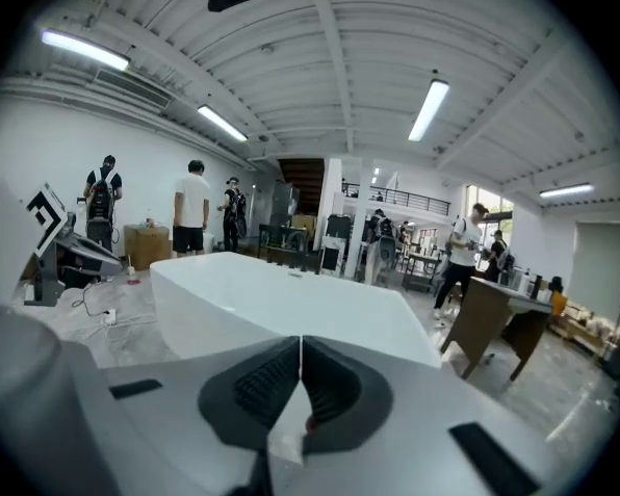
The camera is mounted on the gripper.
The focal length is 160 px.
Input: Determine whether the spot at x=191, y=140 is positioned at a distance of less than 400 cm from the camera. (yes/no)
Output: Yes
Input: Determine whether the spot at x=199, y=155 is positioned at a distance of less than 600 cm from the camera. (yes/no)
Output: Yes
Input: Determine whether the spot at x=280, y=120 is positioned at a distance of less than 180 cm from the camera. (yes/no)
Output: No
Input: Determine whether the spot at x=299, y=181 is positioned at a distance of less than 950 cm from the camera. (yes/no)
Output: Yes
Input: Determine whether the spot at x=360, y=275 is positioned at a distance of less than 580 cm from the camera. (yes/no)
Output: Yes
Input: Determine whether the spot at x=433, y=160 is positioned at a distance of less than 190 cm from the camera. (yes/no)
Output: No
